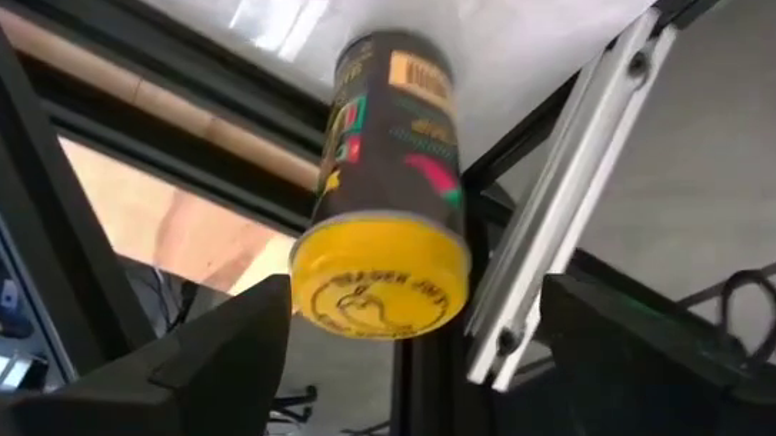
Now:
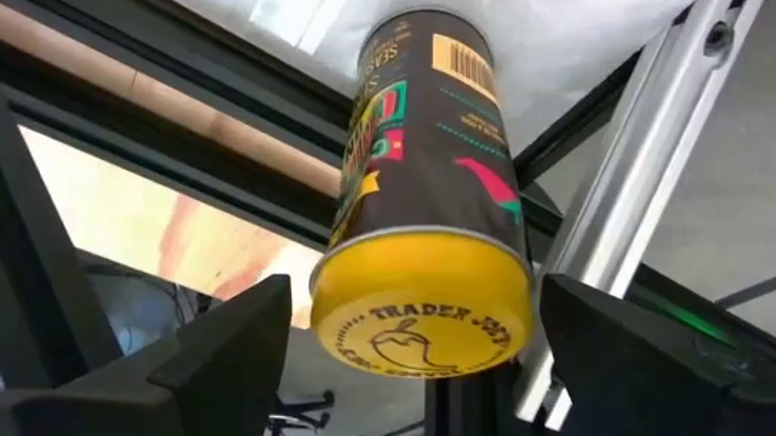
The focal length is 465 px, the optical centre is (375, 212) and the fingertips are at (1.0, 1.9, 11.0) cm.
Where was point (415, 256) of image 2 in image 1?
[372, 234]
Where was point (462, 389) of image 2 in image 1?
[424, 354]
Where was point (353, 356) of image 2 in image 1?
[327, 320]
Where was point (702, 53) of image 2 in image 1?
[625, 77]
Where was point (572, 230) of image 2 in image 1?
[519, 222]
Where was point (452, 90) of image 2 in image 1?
[404, 102]
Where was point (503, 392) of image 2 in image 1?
[458, 358]
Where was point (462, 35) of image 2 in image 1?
[420, 54]
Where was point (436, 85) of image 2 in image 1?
[391, 98]
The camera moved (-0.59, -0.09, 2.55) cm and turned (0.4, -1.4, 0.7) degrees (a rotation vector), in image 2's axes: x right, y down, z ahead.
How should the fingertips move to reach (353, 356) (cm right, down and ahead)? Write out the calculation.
In image 1: (327, 320)
Lens distortion: small
With the camera's turn undone = (327, 320) rotated by (-0.4, 1.4, -0.7) degrees = (340, 324)
Shift in y = 324 - 356 = -32 px
Pixels from centre = 324 - 212 = 112 px
Depth = (focal length * move down - pixels from centre * move ahead) / shift = (465 * (-0.09) - 112 * 2.55) / (-32) = (-41.85 - 285.6) / (-32) = -327.45 / (-32) = 10.2 cm
Right of the camera = (x - centre x) * depth / focal length = (353 - 375) * 10.2 / 465 = -0.5 cm
Down from the camera = (y - centre y) * depth / focal length = (356 - 212) * 10.2 / 465 = 3.2 cm
From the fingertips = (right, down, depth) - fingertips = (-0.5, 3.2, 10.2) - (1.0, 1.9, 11.0) = (-1.5, 1.3, -0.8) cm
Between the fingers? yes
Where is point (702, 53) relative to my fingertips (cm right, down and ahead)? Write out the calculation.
In image 1: (625, 77)
Lens distortion: small
With the camera's turn undone = (625, 77) rotated by (-0.4, 1.4, -0.7) degrees = (638, 76)
Shift in x = 638 - 702 = -64 px
Pixels from centre = 638 - 375 = 263 px
Depth = (focal length * move right - pixels from centre * move ahead) / shift = (465 * (-0.59) - 263 * 2.55) / (-64) = (-274.35 - 670.65) / (-64) = -945 / (-64) = 14.8 cm
Right of the camera: about 10.6 cm
Down from the camera: about -5.1 cm
From the fingertips = (right, down, depth) - fingertips = (10.6, -5.1, 14.8) - (1.0, 1.9, 11.0) = (9.6, -7.0, 3.8) cm
Between the fingers? no
